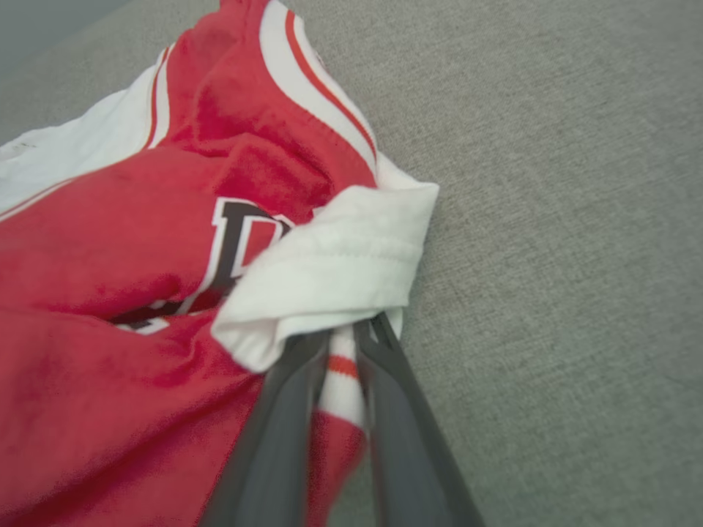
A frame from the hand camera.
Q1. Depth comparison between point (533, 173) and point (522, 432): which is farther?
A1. Point (533, 173).

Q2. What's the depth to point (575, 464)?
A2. 90 mm.

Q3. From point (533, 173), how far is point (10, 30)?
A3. 582 mm.

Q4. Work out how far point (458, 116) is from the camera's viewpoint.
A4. 140 mm.

